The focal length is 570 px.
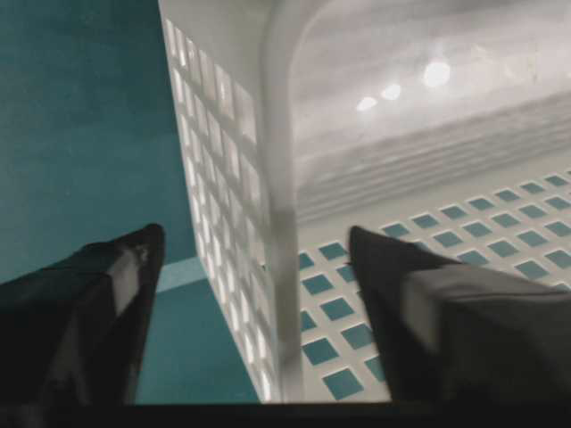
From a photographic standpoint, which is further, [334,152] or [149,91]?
[334,152]

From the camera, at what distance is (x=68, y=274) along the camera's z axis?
11.1cm

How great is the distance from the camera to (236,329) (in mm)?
179

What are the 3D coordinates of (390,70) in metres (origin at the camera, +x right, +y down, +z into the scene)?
(0.046, -0.056, 0.224)

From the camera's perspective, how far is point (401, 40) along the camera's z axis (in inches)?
8.64

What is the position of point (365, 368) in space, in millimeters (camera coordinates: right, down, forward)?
(31, 52, 188)

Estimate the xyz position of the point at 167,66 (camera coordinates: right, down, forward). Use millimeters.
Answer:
(-37, -50, 196)

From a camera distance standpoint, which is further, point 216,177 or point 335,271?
point 335,271

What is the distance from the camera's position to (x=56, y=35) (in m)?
0.178

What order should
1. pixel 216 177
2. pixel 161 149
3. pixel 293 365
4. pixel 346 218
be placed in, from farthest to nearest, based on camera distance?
pixel 346 218 > pixel 161 149 > pixel 216 177 > pixel 293 365

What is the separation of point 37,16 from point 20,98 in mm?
27

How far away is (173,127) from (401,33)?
9.4 cm

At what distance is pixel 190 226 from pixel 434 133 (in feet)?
0.374

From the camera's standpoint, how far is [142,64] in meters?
0.192

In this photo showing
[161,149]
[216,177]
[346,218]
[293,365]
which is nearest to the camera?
[293,365]

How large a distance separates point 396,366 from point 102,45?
0.135 meters

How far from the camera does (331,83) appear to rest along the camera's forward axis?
0.216 meters

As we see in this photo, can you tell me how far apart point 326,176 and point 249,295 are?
3.87 inches

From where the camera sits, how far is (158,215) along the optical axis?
0.222 metres

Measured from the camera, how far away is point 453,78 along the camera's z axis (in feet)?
0.785

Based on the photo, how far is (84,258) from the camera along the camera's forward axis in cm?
12.3

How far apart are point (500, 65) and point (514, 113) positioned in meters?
0.028

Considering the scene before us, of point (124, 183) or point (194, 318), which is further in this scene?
point (194, 318)
